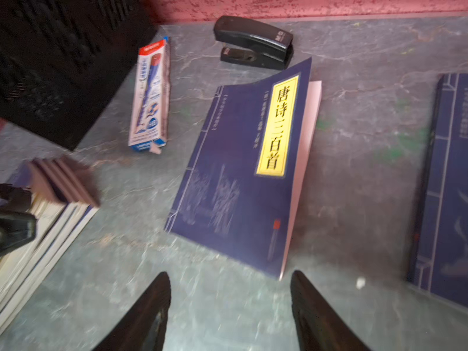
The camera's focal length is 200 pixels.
<question>can u tell if the dark blue book located at (462, 266) is left or right of gripper</question>
<answer>Right</answer>
<question>How far is the dark blue book located at (462, 266) in front of your fingers, counting only the direction they point?</question>
<answer>35mm</answer>
<question>Is the separation between the yellow title label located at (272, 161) and the tool tip below 300mm? (yes/no)</question>
<answer>Yes</answer>
